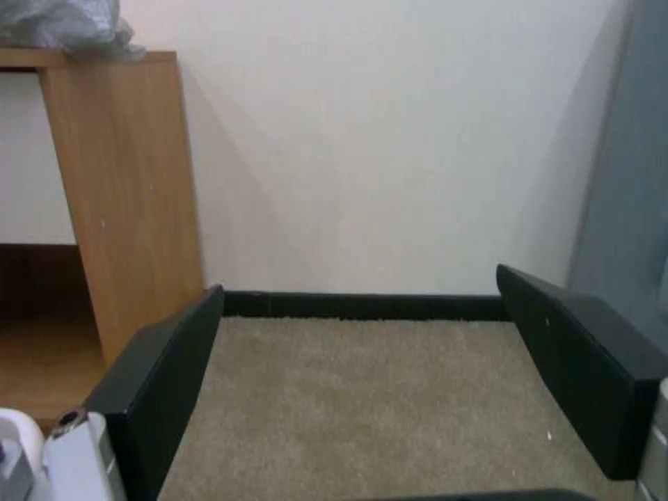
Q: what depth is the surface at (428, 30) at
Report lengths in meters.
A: approx. 0.636m
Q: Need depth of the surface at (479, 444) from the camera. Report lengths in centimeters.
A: approx. 58.2cm
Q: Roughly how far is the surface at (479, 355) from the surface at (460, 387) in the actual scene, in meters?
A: approx. 0.098m
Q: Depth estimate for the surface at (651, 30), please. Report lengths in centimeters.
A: approx. 55.1cm
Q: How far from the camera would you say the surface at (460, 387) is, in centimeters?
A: approx. 67.8cm
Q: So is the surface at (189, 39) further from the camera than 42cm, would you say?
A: yes
